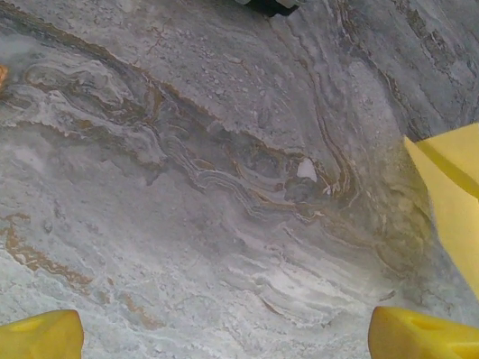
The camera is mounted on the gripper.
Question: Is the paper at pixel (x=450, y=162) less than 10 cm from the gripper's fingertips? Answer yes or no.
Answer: No

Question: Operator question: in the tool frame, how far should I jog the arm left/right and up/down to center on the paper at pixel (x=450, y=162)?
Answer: 19.7 cm right and 3.4 cm down

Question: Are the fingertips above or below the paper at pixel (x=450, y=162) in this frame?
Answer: Below

